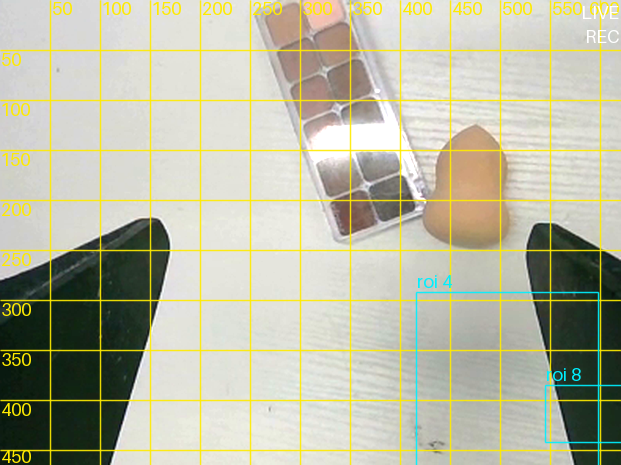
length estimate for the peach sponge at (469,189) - 5.4 cm
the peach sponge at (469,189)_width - 3.3 cm
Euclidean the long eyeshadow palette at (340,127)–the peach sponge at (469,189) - 7.7 cm
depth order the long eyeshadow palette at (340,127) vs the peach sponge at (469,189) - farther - the long eyeshadow palette
